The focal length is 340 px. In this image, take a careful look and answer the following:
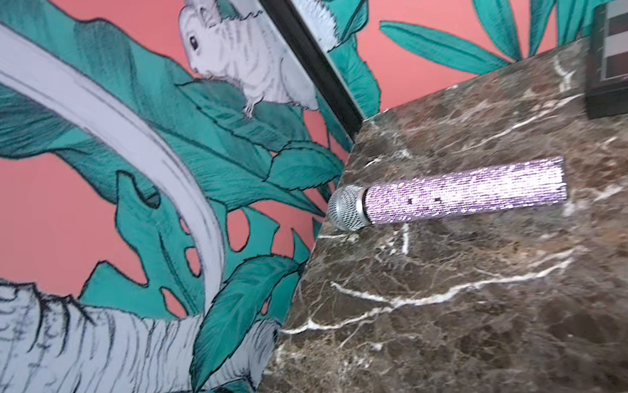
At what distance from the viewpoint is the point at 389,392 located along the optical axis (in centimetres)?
25.1

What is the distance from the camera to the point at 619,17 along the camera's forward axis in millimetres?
313

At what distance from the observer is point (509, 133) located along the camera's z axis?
1.140 feet

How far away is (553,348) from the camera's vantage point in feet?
0.650

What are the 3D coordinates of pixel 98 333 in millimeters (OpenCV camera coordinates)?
(-164, 101, 290)

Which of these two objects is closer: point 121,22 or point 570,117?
point 570,117

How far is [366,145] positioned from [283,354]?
0.298 meters

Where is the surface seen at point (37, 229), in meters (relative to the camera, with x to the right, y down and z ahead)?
(-0.192, 0.024, 0.276)

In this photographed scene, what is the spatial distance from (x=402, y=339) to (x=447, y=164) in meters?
0.197

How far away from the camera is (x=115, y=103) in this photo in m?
0.334

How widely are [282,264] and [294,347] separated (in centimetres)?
12.7

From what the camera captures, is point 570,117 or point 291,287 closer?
point 570,117

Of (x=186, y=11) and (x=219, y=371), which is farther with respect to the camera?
(x=186, y=11)

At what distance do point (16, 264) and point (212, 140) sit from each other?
19.5 centimetres

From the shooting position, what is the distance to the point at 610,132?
0.271 metres

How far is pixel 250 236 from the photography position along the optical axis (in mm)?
425

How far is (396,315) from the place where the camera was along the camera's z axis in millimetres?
293

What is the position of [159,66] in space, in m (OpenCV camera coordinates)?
(-0.145, -0.116, 0.373)

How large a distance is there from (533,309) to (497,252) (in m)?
0.058

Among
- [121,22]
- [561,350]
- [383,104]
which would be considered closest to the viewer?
[561,350]

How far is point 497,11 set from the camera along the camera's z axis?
42.6cm

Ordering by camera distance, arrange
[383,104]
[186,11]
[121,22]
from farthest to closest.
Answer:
[383,104] > [186,11] > [121,22]

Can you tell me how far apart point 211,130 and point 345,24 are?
0.252 m
